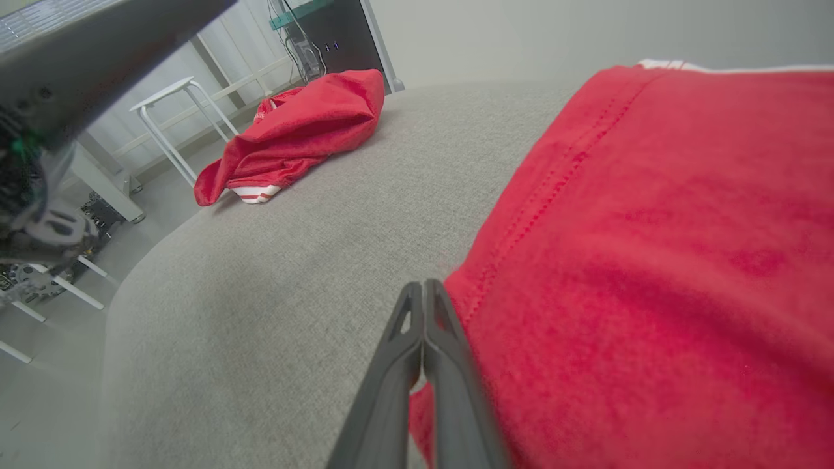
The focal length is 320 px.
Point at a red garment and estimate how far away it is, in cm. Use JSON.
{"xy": [320, 124], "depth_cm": 29.0}
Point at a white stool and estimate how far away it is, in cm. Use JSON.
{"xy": [180, 86], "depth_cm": 118.7}
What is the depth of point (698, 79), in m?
0.098
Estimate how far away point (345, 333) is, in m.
0.146
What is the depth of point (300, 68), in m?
1.661
